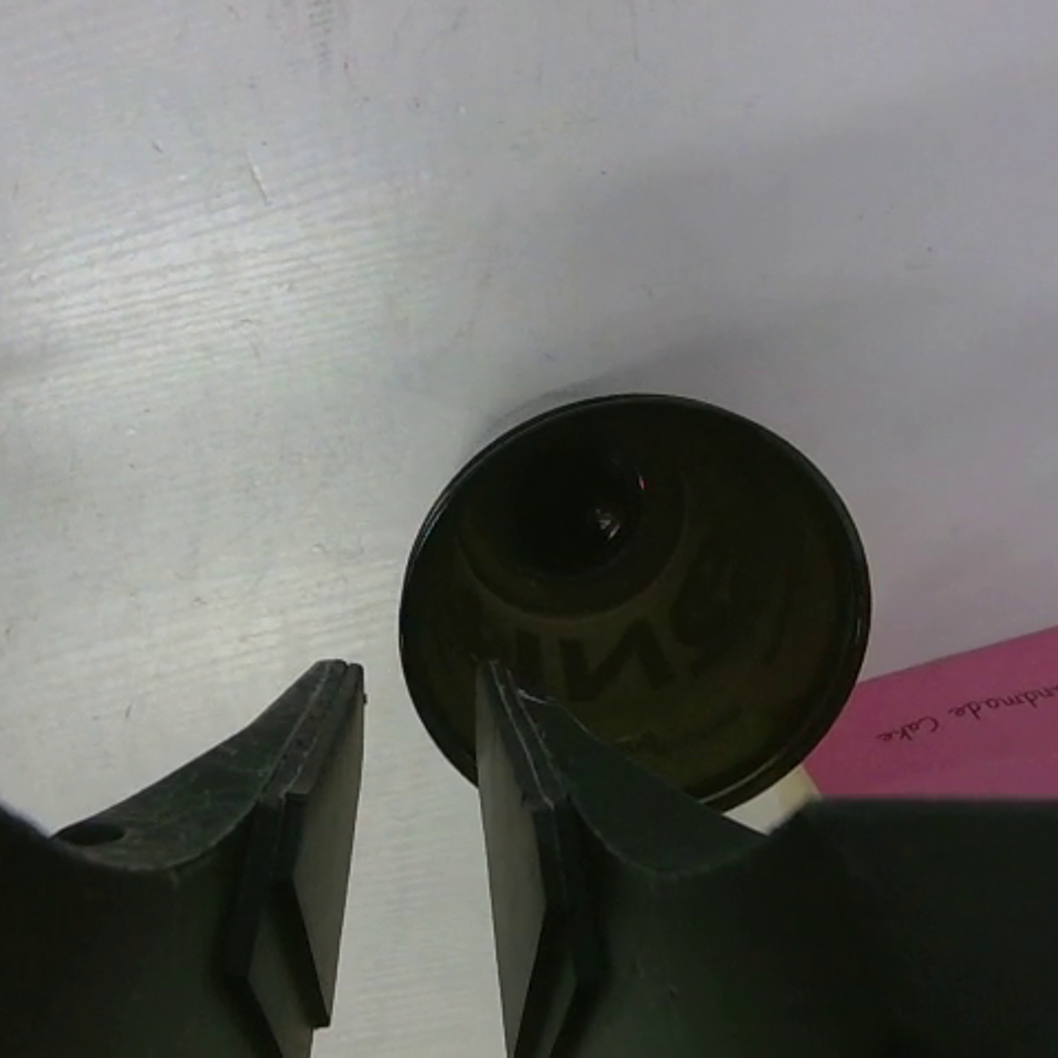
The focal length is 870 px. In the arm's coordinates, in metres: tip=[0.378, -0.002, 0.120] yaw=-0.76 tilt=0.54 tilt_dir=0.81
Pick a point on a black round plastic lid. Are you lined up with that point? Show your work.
Black round plastic lid: pixel (642, 552)
Where the gripper would land: (409, 466)
Gap right in the picture ~ 0.063 m
Gap up in the picture ~ -0.015 m
Picture right, in the arm's axes = (cos(yaw), sin(yaw)) = (cos(-0.76), sin(-0.76)) = (0.725, -0.689)
Picture up, in the arm's axes = (-sin(yaw), cos(yaw)) = (0.689, 0.725)
Move = gap right * picture right + gap up * picture up = 0.063 * (0.725, -0.689) + (-0.015) * (0.689, 0.725) = (0.035, -0.054) m
Goal = tip + move = (0.378, -0.002) + (0.035, -0.054) = (0.413, -0.056) m
Length of the move = sqrt(0.035**2 + (-0.054)**2) = 0.064 m
Lined up (within 0.02 m)? 0.064 >= 0.02, so no
